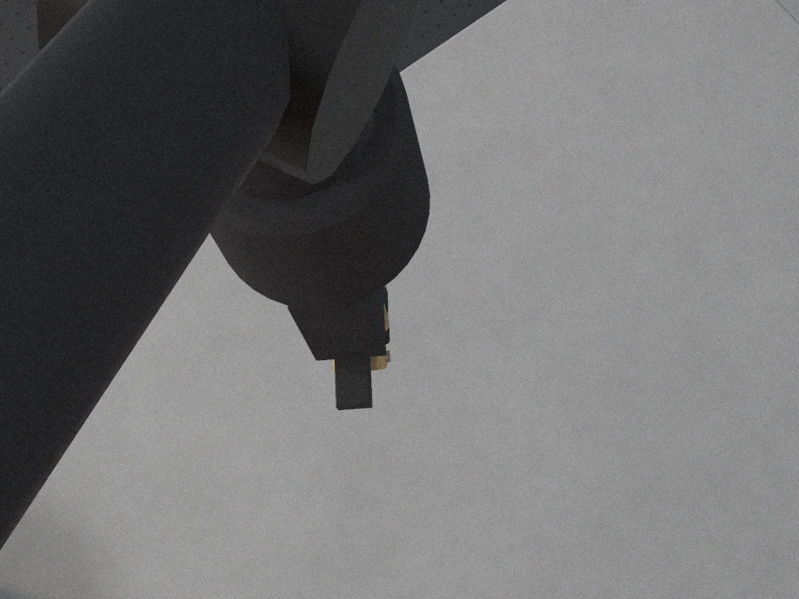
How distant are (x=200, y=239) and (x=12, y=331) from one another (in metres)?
0.077

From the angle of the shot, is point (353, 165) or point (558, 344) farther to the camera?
point (558, 344)

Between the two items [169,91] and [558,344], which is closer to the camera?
[169,91]

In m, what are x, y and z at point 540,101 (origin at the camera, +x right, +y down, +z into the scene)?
(0.077, -0.108, 0.949)

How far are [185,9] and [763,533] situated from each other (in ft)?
1.846

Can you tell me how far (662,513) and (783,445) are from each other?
2.88 inches

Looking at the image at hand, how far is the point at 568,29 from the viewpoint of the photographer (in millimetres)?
967

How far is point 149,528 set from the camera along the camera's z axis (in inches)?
33.40

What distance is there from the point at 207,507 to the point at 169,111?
0.524 metres

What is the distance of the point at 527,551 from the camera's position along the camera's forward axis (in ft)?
2.791

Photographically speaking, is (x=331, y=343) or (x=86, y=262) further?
(x=331, y=343)

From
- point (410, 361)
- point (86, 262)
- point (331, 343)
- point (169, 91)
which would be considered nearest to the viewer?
point (86, 262)

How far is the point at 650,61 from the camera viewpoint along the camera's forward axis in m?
0.962

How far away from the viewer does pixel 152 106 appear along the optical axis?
0.349m

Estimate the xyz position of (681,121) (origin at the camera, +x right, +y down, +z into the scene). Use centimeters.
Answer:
(15.4, -9.7, 94.8)

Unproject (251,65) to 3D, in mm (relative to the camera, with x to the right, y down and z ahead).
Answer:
(-32, -52, 382)

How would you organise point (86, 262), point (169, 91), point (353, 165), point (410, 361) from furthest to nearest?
point (410, 361) > point (353, 165) > point (169, 91) > point (86, 262)

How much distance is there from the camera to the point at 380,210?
504 millimetres

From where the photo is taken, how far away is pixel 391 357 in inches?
34.95

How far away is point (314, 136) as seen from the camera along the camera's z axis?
410 millimetres

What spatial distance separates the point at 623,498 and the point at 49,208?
587 mm

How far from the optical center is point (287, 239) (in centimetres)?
49.4

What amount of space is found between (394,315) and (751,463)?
0.196m
